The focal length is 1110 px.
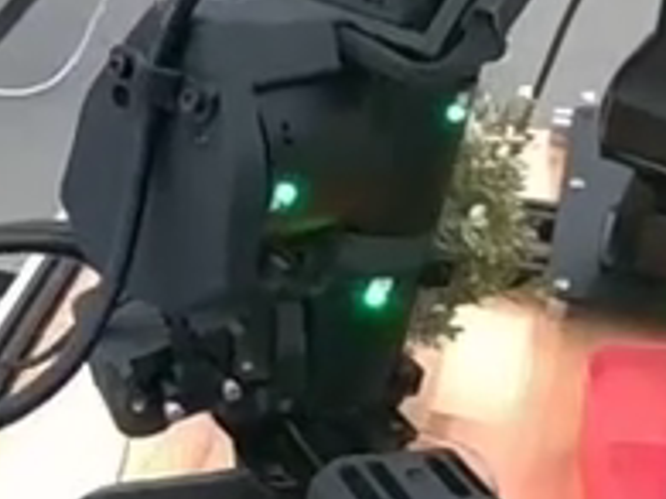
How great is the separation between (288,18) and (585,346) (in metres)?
0.476

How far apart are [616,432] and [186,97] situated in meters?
0.441

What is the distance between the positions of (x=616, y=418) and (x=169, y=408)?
37.8 centimetres

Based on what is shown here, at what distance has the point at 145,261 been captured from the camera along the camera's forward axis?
307 mm

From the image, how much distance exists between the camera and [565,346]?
28.06 inches

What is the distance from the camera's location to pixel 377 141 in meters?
0.313

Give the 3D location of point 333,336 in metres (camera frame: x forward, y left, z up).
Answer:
(0.346, 0.001, -0.028)

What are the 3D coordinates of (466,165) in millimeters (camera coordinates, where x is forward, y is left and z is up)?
(531, -58, 37)

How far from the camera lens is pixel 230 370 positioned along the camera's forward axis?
1.098ft

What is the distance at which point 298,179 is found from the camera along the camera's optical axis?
0.952ft

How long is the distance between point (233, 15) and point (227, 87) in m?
0.018

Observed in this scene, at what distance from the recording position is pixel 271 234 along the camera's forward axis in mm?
294

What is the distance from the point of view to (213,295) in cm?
29.7

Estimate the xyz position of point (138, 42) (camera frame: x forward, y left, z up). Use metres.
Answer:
(0.288, 0.051, 0.053)

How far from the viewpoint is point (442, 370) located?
69.3 centimetres

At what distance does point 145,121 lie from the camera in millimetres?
285
